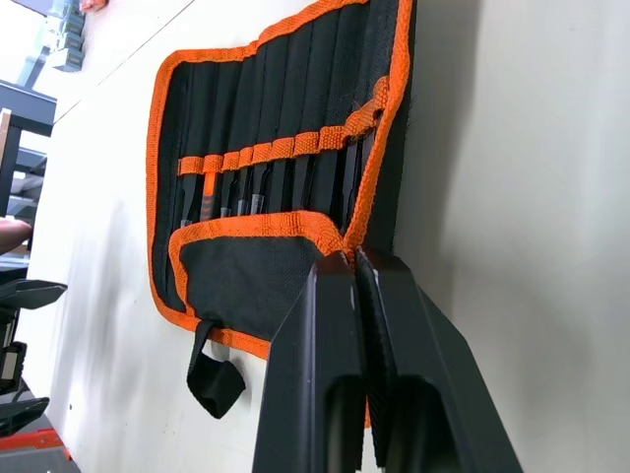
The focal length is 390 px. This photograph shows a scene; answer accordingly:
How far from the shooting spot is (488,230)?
117mm

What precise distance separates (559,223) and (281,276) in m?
0.100

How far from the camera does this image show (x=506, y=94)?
121 mm

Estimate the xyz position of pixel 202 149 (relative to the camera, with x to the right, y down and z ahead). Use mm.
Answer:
(-65, -48, 220)

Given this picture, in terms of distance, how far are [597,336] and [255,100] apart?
0.570 ft

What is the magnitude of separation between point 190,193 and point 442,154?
14.6 cm

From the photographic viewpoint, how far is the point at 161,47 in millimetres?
354

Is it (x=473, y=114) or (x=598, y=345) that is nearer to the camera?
(x=598, y=345)

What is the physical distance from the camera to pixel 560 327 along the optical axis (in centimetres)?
10.0

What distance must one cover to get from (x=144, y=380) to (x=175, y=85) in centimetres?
20.4

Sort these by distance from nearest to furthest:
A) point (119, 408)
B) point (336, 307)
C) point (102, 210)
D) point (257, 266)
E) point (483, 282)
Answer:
1. point (336, 307)
2. point (483, 282)
3. point (257, 266)
4. point (119, 408)
5. point (102, 210)

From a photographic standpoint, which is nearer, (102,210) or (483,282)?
(483,282)

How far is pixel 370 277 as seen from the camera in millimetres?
77

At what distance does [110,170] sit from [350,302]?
406 millimetres

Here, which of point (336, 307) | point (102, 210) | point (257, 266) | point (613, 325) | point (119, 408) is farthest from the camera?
point (102, 210)

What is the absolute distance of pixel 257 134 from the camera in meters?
0.190

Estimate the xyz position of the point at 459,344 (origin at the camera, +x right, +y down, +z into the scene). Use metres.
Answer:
(0.024, 0.019, 0.065)

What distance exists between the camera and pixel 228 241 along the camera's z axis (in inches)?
7.30

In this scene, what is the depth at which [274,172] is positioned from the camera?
0.575 ft

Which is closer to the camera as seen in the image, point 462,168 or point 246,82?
point 462,168

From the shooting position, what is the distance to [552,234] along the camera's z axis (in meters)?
0.105

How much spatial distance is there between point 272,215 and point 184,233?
7.2 cm

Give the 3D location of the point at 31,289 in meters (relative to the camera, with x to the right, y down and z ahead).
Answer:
(-0.201, 0.039, 0.269)
